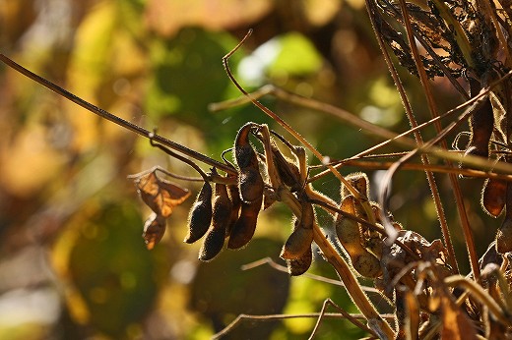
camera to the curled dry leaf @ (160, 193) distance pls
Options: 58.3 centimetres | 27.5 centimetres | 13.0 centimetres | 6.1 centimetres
58.3 centimetres

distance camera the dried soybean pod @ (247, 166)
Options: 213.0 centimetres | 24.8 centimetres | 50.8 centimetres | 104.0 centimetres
50.8 centimetres

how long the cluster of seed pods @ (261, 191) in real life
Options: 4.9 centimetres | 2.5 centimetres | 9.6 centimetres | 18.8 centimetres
9.6 centimetres

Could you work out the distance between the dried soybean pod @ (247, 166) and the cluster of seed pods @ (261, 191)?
1.0 centimetres

